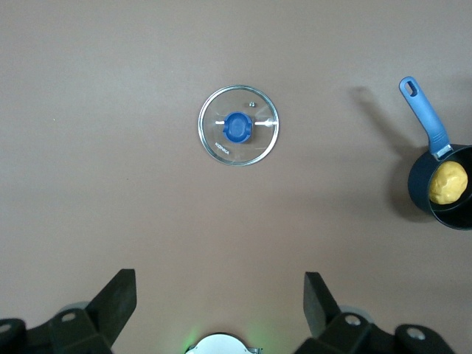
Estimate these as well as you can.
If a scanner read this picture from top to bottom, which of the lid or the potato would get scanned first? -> the lid
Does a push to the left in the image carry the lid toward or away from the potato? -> away from
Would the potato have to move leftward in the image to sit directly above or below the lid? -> yes
